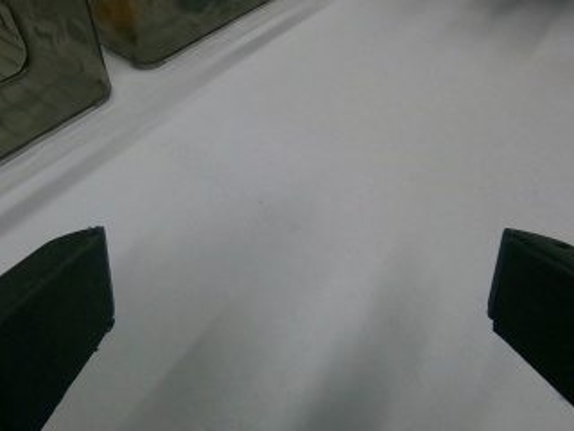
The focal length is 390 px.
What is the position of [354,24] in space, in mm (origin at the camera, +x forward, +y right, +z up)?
(261, 44, 127)

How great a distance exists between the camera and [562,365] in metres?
0.074

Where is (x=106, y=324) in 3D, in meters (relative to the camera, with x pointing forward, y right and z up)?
(0.078, -0.037, -0.022)

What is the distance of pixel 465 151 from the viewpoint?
0.635 ft

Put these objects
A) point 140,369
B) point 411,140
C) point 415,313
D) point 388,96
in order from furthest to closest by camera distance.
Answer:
point 388,96
point 411,140
point 415,313
point 140,369

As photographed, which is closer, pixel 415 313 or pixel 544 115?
pixel 415 313

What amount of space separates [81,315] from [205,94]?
0.507 feet

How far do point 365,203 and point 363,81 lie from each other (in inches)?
3.53

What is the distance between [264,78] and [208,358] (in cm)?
15.2

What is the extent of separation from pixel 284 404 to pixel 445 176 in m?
0.123

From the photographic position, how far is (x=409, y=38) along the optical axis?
0.257 m

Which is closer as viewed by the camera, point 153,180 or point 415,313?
point 415,313

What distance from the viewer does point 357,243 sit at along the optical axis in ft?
0.505

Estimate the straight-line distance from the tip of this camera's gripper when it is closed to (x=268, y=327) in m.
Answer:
0.035

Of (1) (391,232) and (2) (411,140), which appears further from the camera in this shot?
(2) (411,140)

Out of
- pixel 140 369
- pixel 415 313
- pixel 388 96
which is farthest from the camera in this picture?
pixel 388 96

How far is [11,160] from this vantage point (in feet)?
0.523

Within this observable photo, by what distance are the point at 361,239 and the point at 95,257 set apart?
0.106m

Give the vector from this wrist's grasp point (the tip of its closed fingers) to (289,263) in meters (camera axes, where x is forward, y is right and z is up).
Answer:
(0.032, -0.002, -0.010)

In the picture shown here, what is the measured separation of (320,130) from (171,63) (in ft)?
0.307

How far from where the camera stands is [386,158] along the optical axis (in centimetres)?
18.5

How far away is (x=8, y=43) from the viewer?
0.203 m

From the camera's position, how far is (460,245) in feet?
0.521

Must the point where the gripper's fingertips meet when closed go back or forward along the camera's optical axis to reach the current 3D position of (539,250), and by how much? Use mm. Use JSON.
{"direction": "back", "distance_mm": 36}

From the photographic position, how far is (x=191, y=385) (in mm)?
116

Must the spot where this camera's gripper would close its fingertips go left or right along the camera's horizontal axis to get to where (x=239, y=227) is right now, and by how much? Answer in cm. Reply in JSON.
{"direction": "left", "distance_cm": 2.2}

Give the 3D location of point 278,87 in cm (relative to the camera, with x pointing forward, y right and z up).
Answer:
(21.1, -0.5, 6.9)
